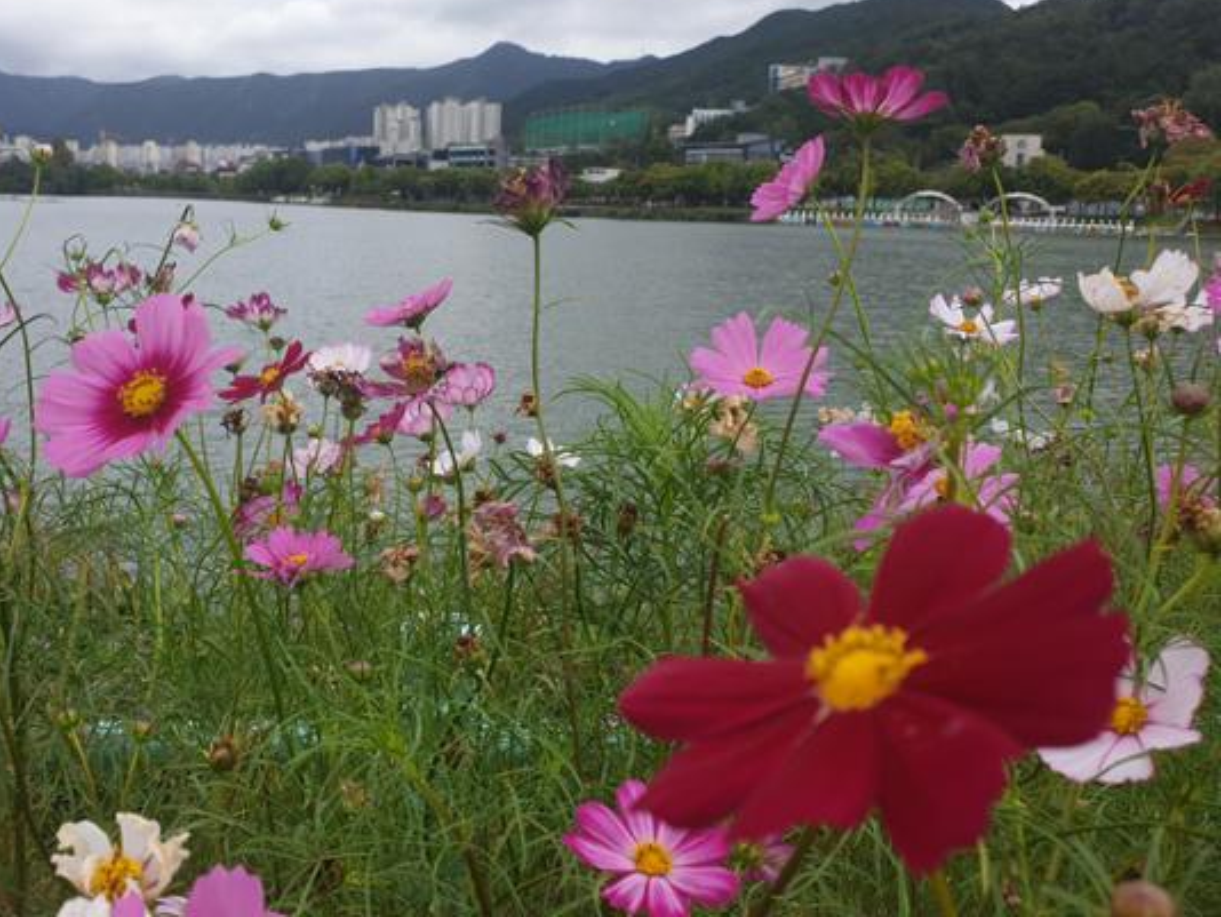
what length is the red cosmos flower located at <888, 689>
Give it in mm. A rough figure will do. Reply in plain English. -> From one end to the other, the red cosmos flower located at <888, 689> is roughly 81 millimetres.
